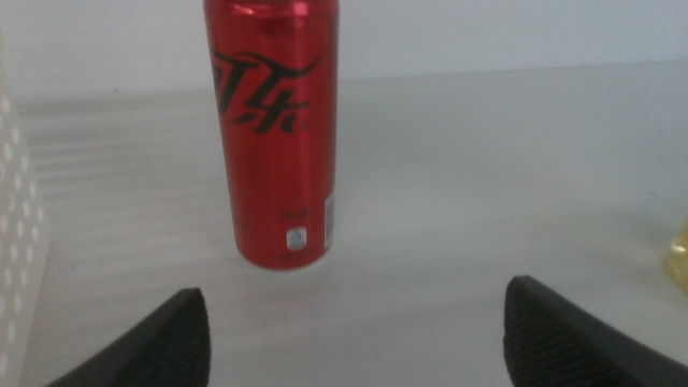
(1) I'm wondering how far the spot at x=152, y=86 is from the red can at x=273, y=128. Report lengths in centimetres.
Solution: Somewhere around 27.4cm.
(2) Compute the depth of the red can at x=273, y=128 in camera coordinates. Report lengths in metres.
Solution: Its depth is about 0.213m.
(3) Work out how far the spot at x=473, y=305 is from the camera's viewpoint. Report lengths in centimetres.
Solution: Roughly 26.4cm.
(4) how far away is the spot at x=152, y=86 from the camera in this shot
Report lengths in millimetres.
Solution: Estimated at 438mm.
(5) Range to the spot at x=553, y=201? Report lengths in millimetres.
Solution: Maybe 353mm.
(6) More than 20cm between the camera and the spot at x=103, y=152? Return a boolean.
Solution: True
